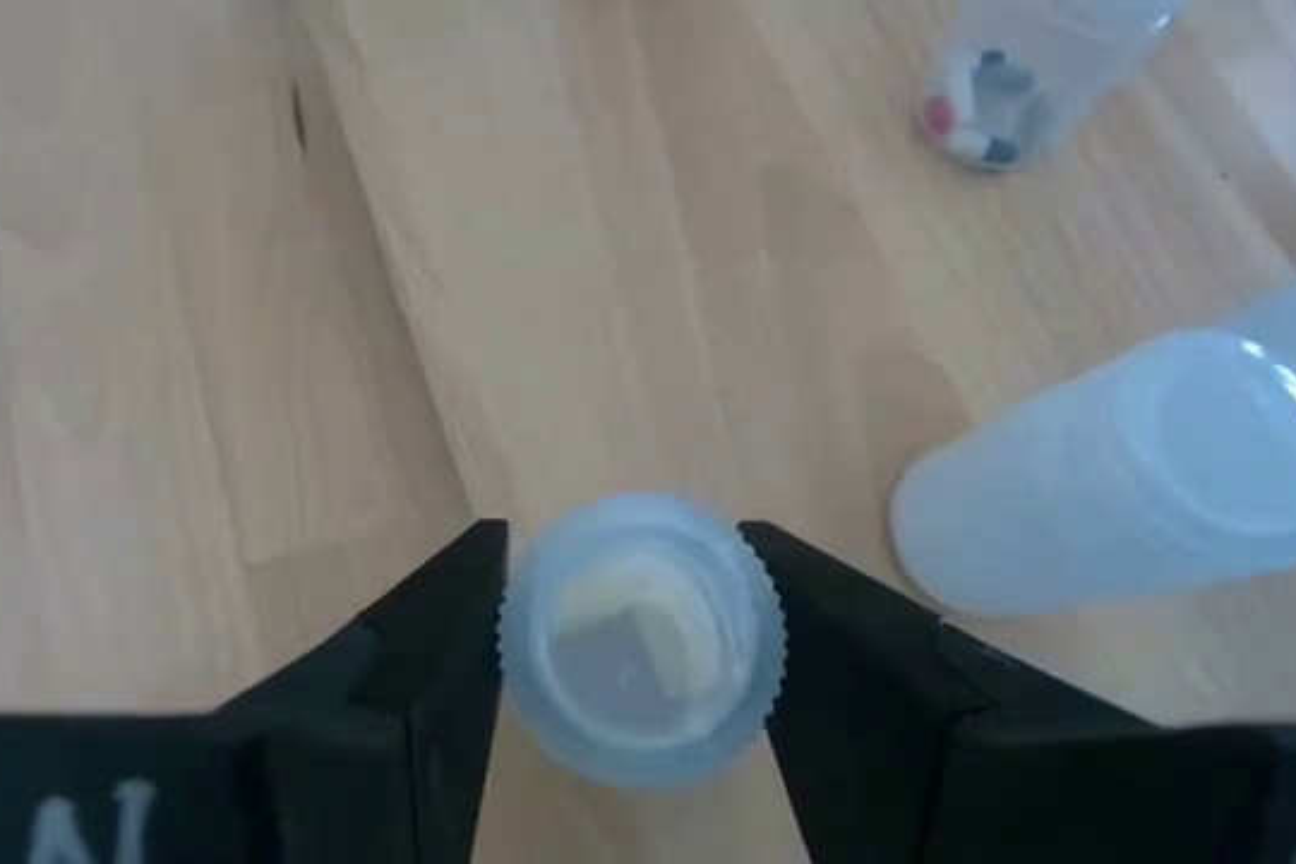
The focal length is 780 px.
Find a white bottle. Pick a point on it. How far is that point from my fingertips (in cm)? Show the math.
Where the fingertips would meet: pixel (631, 563), depth ≈ 10.9 cm
White bottle: pixel (1138, 488), depth ≈ 9.8 cm
Ahead = object depth − fingertip depth = 9.8 − 10.9 = -1.1 cm
Right of the fingertips ≈ 6.3 cm
Down from the fingertips ≈ -1.1 cm
Distance = √(ahead² + right² + down²) = √((-1.1)² + 6.3² + (-1.1)²) = 6.5 cm
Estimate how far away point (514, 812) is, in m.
0.174
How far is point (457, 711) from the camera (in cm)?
7.4
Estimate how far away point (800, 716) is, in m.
0.091
